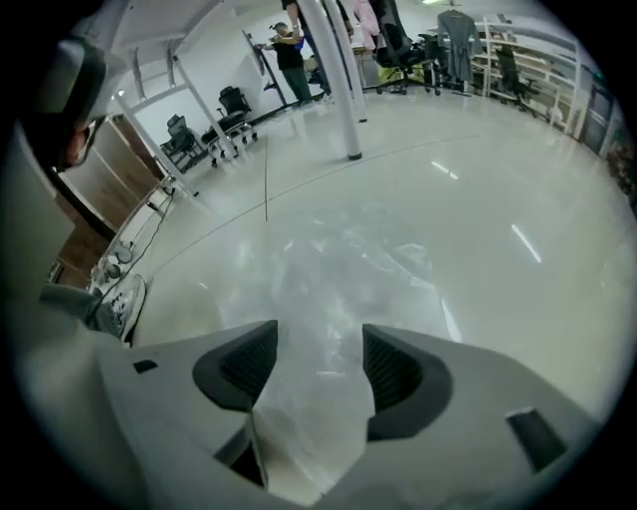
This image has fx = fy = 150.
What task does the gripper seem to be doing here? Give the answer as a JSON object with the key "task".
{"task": "handling a clear plastic bag or sheet"}

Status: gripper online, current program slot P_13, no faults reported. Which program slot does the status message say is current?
The current program slot is P_13.

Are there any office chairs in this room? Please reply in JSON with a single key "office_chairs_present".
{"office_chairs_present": true}

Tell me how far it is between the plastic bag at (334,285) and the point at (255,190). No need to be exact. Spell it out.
thirty centimetres

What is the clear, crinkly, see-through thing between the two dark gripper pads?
It looks like a clear plastic bag or sheet.

